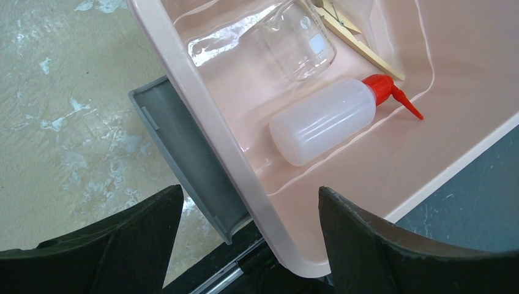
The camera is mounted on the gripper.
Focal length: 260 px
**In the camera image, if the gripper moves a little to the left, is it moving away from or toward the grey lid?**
toward

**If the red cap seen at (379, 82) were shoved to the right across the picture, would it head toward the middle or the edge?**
the edge

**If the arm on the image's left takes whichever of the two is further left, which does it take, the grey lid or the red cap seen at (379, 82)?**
the grey lid

